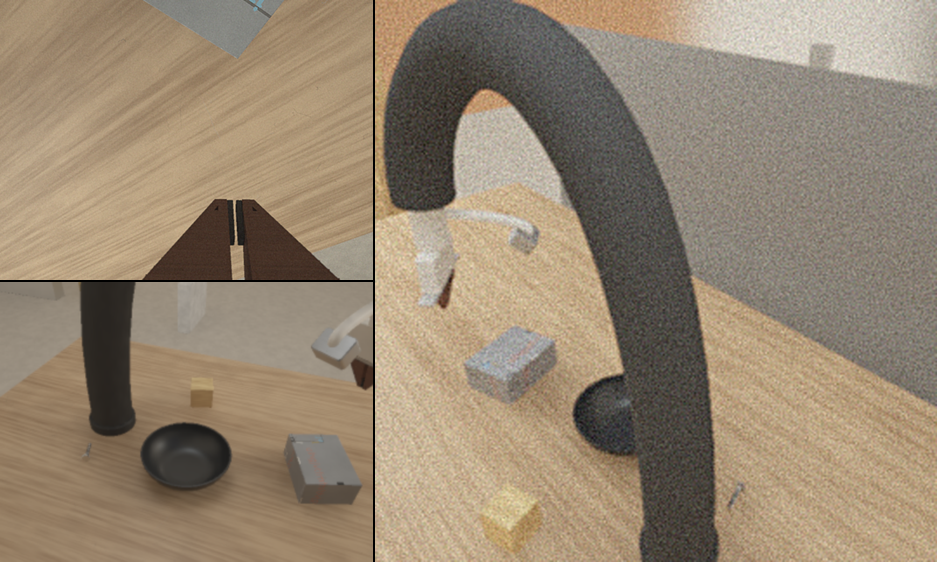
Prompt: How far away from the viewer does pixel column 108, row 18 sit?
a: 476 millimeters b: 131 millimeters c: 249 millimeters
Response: c

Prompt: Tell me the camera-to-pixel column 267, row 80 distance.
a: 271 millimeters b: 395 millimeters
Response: a

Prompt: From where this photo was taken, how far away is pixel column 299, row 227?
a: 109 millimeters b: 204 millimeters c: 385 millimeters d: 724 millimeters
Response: c

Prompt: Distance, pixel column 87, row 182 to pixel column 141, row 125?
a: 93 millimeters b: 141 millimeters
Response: a

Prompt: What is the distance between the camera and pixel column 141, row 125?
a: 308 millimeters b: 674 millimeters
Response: a

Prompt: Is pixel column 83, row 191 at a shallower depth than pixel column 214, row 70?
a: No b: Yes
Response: a

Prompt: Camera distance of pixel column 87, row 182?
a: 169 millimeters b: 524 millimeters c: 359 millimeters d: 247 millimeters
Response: c

